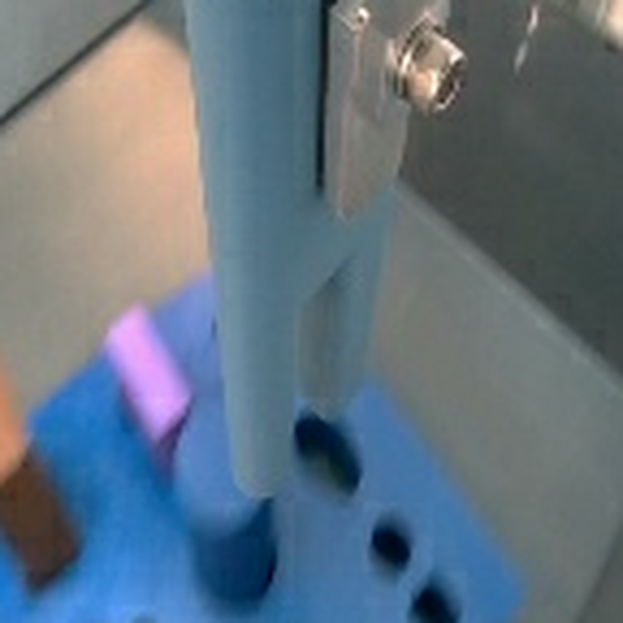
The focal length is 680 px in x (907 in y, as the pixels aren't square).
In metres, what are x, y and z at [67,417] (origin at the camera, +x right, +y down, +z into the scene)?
(-0.140, 0.045, 0.383)

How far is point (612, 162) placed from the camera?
415 mm

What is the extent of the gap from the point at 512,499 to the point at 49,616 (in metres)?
0.276

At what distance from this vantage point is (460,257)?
504mm

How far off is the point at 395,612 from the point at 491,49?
0.873 ft

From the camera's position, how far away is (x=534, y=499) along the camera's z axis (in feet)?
1.423

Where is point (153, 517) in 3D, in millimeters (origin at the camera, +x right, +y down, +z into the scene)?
(-85, 83, 364)

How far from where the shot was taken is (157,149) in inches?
20.78

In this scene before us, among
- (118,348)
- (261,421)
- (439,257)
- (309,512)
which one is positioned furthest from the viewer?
(439,257)

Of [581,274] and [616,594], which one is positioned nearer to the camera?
[616,594]

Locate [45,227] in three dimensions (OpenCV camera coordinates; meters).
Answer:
(-0.199, -0.047, 0.493)

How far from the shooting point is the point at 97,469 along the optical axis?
373 mm

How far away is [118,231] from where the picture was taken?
495mm

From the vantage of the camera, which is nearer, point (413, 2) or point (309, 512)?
point (413, 2)

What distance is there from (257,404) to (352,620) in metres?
0.196

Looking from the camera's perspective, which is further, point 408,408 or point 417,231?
point 417,231

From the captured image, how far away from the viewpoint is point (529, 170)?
1.487 ft

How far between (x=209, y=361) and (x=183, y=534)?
7.9 cm

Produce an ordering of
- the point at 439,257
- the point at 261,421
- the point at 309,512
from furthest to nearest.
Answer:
the point at 439,257 → the point at 309,512 → the point at 261,421

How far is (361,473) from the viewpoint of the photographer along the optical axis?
0.385 m

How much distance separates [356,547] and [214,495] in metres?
0.122

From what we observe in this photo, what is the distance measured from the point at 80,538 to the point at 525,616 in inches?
10.05

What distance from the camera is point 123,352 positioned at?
1.128 ft
